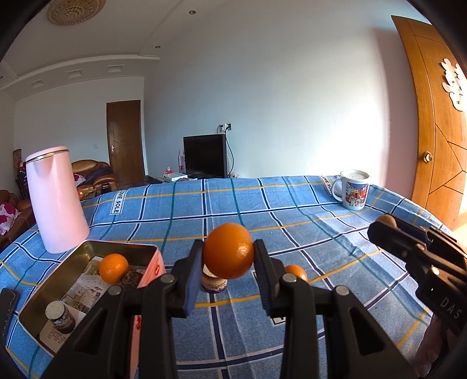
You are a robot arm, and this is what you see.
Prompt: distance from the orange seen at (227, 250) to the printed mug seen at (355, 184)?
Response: approximately 44.2cm

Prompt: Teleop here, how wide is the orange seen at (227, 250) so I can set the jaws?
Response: approximately 3.2cm

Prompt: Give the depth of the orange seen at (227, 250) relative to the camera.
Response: approximately 10.5cm

